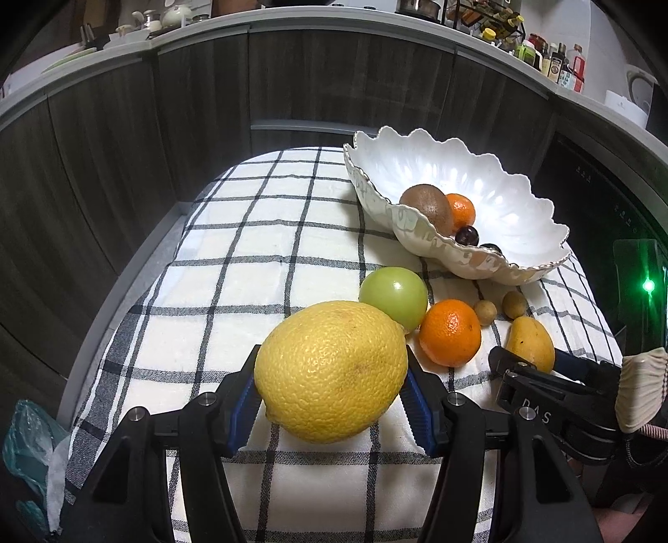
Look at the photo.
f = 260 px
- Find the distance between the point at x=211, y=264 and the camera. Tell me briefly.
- 21.4cm, roughly.
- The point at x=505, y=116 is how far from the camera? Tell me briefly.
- 54.1cm or so.
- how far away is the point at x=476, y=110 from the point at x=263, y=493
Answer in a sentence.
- It's about 92.7cm.
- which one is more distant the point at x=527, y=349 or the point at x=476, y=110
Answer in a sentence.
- The point at x=476, y=110 is farther.
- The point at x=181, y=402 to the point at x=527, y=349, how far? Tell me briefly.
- About 24.8cm, straight-line.
